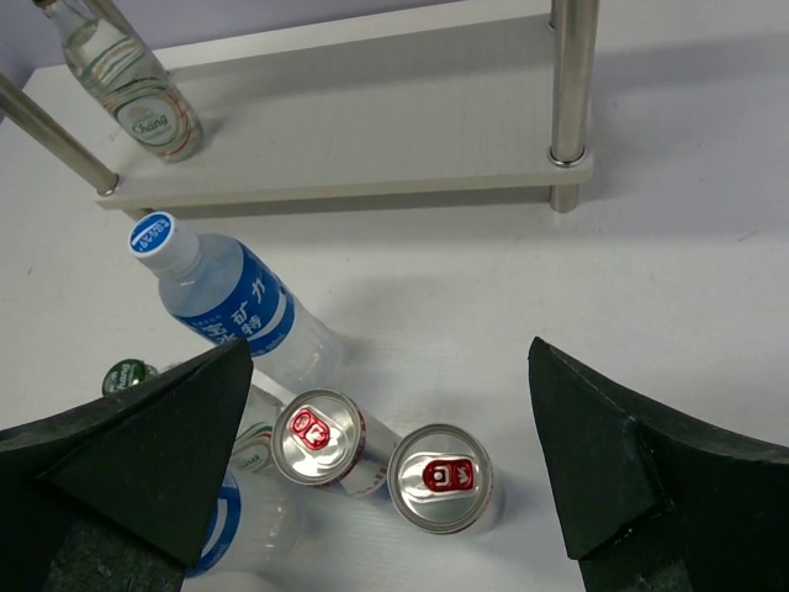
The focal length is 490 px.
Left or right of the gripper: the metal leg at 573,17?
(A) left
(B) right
B
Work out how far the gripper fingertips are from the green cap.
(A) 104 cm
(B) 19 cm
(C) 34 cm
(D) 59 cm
B
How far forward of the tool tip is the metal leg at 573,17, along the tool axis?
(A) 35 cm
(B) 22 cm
B
